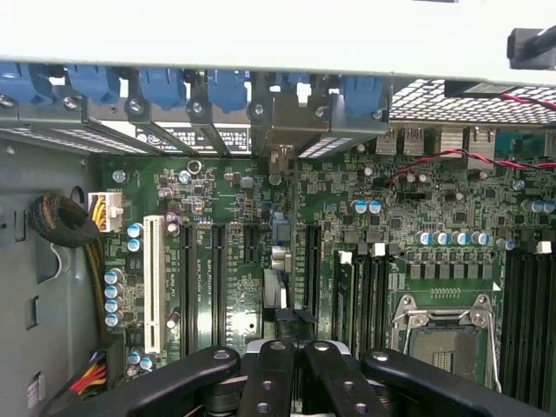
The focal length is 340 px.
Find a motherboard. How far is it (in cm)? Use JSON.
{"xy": [388, 256], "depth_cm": 22.2}
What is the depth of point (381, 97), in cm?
11.7
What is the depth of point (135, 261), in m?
0.218
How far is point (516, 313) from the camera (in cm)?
24.0
